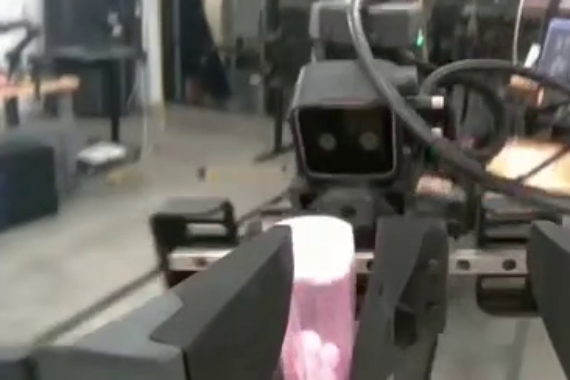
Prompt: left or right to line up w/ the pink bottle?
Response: Left

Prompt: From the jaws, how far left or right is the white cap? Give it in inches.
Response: Left: 0.8 in

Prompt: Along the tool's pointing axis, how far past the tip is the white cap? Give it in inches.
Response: 1.3 in

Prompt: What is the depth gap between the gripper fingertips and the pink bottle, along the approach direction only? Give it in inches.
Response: 0.9 in

